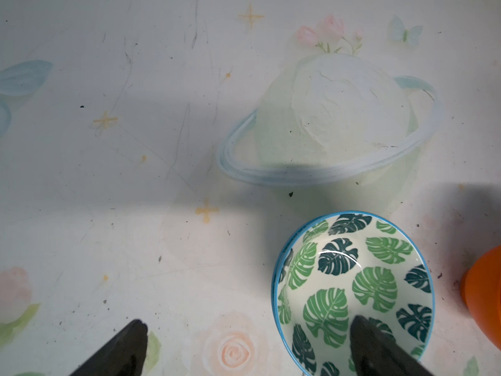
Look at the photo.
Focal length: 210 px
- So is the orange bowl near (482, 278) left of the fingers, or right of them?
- right
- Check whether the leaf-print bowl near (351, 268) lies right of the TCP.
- yes
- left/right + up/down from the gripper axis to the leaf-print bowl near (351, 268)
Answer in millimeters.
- right by 100 mm, then down by 61 mm
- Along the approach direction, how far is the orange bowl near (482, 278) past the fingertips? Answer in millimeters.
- 84 mm
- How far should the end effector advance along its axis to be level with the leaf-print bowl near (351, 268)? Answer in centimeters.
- 9.0 cm
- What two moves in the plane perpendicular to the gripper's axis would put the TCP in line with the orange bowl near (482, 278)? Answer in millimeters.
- right by 224 mm, then down by 66 mm
